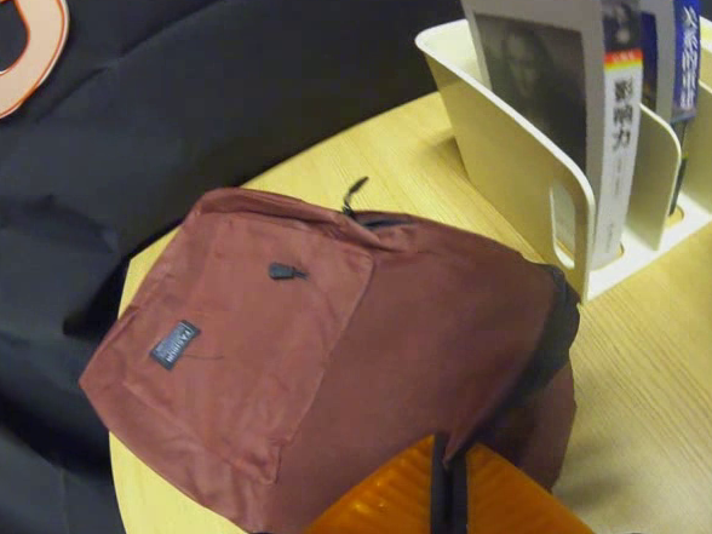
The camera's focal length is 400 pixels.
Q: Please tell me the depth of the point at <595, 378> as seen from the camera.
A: 9.0 inches
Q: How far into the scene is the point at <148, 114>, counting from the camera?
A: 17.0 inches
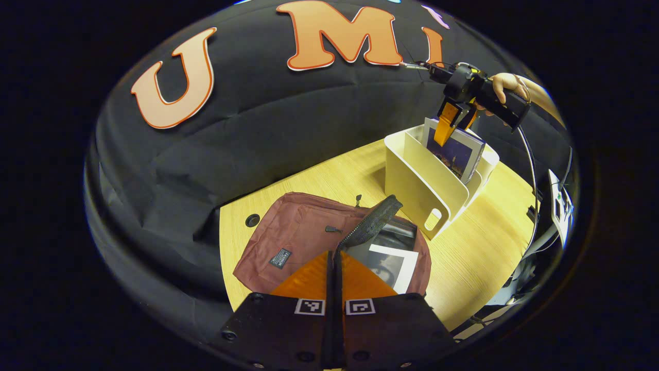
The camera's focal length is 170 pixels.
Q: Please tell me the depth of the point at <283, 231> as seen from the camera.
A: 13.6 inches
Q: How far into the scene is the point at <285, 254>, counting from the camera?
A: 12.3 inches
